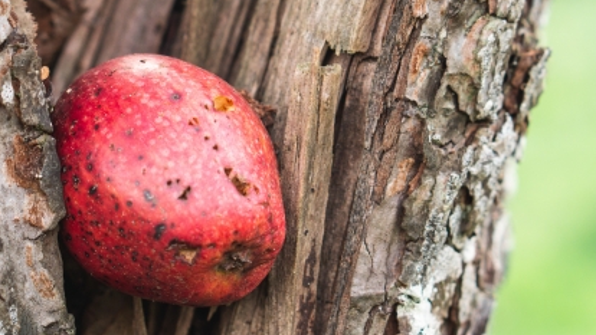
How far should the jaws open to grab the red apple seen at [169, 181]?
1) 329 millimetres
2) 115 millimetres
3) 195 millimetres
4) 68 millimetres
4
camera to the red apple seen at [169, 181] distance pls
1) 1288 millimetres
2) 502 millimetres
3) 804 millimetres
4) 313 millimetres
4
